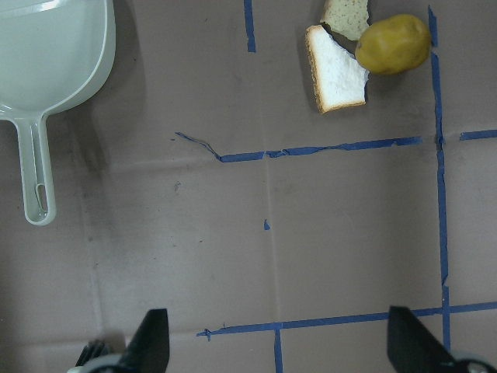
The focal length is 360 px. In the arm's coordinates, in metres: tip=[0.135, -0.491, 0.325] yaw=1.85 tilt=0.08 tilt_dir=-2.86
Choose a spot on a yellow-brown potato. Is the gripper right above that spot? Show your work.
Yellow-brown potato: pixel (394, 43)
Going straight down, the gripper lands at: (260, 222)
Gap right in the picture ≈ 0.157 m
Gap up in the picture ≈ 0.210 m
Picture right, in the arm's axes = (cos(yaw), sin(yaw)) = (cos(1.85), sin(1.85)) = (-0.276, 0.961)
Picture up, in the arm's axes = (-sin(yaw), cos(yaw)) = (-0.961, -0.276)
Move = gap right · picture right + gap up · picture up = 0.157 · (-0.276, 0.961) + 0.210 · (-0.961, -0.276) = (-0.245, 0.093) m
Target = tip + move = (0.135, -0.491) + (-0.245, 0.093) = (-0.110, -0.398) m
Length of the move = √((-0.245)² + 0.093²) = 0.262 m
Lined up (within 0.02 m)? 0.262 ≥ 0.02, so no
